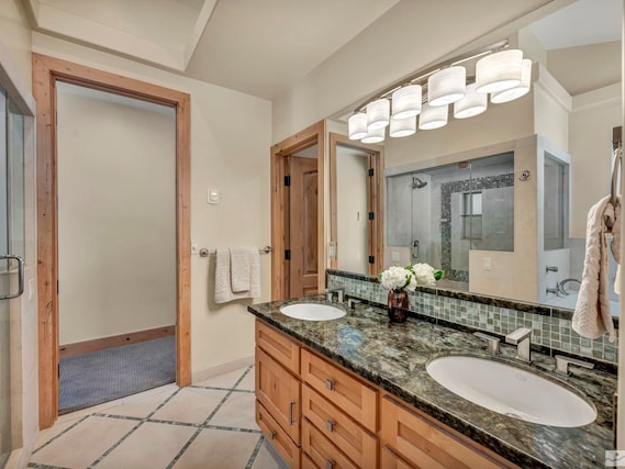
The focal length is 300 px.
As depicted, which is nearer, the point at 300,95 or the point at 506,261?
the point at 506,261

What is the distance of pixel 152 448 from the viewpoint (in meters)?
1.77

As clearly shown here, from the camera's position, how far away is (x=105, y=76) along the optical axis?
2.11 meters

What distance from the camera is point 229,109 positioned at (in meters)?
2.65

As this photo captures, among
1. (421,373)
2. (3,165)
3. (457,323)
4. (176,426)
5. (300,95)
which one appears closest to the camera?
(421,373)

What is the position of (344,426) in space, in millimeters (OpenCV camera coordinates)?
(119, 708, 1101)

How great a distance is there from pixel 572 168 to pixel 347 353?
1035 mm

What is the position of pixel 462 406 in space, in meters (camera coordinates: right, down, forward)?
(0.38, 0.44, 0.75)

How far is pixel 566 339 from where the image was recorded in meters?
1.00

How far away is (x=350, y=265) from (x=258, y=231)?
114cm

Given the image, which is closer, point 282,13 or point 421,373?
point 421,373

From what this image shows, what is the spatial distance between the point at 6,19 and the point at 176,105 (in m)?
1.04

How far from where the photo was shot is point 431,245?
150 centimetres

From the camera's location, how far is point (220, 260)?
2553 millimetres

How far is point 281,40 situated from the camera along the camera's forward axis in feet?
6.45

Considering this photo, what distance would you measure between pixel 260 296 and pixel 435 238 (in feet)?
6.04

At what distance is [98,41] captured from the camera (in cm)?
204

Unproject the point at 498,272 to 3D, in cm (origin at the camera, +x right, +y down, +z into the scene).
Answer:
(77, 16, 122)

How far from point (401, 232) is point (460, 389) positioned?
867mm

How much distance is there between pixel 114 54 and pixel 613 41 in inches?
107

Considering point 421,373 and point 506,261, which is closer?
point 421,373

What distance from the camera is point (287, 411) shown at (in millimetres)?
1467

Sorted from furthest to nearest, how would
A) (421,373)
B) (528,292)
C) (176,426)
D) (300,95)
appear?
1. (300,95)
2. (176,426)
3. (528,292)
4. (421,373)
